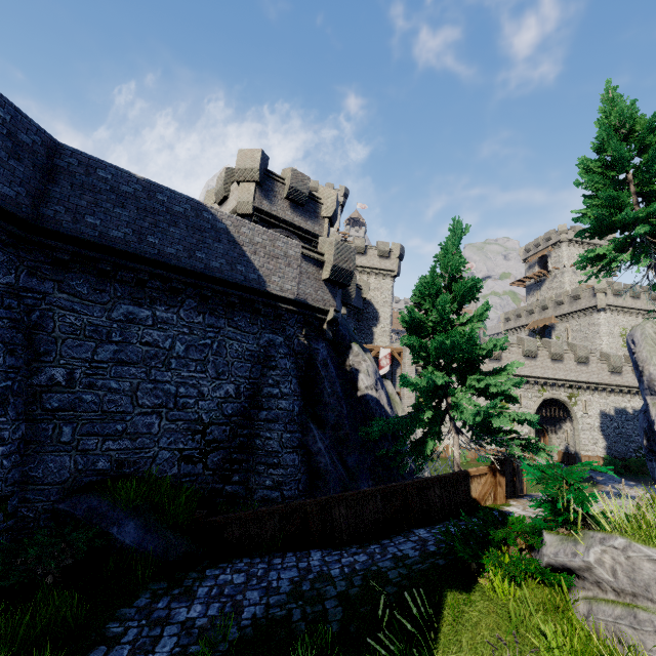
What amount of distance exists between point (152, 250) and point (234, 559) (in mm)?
9114

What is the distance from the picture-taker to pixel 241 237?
12344mm

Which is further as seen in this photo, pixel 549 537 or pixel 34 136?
pixel 34 136

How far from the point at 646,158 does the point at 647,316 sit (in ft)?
144

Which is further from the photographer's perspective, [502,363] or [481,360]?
[502,363]

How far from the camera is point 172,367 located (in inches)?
426

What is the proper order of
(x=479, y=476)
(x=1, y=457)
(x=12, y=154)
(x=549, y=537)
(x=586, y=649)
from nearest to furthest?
(x=586, y=649), (x=549, y=537), (x=1, y=457), (x=12, y=154), (x=479, y=476)

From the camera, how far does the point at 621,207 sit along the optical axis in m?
15.5

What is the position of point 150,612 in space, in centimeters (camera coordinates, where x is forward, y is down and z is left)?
(611, 530, 331)

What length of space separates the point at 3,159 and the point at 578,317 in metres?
61.2

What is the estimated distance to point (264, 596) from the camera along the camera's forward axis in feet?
21.7

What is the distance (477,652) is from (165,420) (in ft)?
31.3

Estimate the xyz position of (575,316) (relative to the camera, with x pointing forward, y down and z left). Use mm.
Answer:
(49656, -1785, -37475)

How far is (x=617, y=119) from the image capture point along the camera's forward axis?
51.7 feet

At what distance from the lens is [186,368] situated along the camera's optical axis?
11.1 metres

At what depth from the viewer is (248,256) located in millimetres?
12445

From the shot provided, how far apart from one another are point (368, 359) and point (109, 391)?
409 inches

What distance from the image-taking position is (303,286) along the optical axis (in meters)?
13.9

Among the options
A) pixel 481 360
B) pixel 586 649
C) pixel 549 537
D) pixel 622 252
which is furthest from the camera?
pixel 622 252

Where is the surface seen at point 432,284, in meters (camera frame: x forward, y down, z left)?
(12.23, -1.62, -3.88)

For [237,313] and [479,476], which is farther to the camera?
[237,313]

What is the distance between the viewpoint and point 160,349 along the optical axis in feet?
34.9

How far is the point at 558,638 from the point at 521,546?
152 cm
